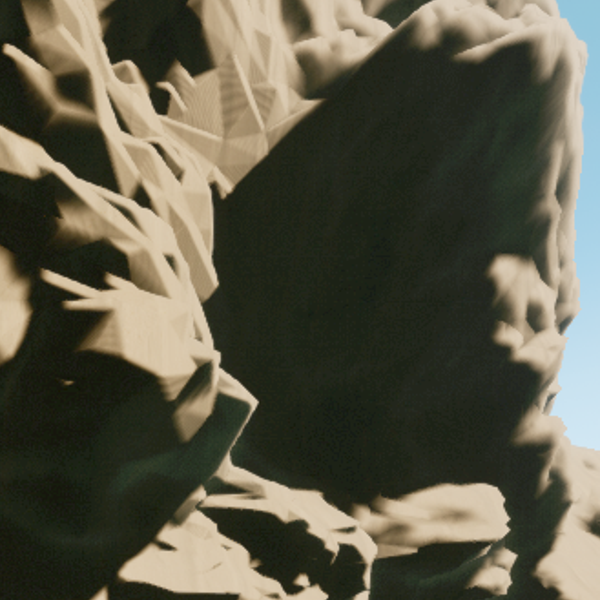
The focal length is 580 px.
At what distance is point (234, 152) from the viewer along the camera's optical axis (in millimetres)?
20270

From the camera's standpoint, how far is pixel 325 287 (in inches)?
953

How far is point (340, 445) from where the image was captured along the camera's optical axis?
78.8ft

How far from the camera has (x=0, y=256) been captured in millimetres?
8862

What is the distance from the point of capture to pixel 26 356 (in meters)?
9.01

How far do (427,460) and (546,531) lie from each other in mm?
8809

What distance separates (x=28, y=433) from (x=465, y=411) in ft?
72.8

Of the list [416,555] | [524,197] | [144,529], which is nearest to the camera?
[144,529]

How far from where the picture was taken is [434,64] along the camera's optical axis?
24382mm

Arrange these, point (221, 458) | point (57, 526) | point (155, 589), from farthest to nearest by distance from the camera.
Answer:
point (221, 458) → point (155, 589) → point (57, 526)

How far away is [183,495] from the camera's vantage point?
1348cm

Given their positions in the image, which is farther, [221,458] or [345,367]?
[345,367]

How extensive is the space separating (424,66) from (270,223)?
8329 mm

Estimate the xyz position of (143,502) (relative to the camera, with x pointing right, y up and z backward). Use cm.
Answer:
(-359, -463, -1241)

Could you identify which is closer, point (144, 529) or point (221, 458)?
point (144, 529)

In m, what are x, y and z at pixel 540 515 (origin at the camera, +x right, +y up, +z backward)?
(11.90, -10.95, -29.47)

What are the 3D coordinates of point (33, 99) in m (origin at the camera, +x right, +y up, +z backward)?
(-5.47, 3.98, -12.10)

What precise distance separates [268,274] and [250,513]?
931cm

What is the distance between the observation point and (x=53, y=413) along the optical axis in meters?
8.54

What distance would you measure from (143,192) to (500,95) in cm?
1662

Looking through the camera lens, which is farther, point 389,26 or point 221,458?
point 389,26

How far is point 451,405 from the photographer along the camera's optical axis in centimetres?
2740

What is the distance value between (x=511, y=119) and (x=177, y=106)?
14528 millimetres
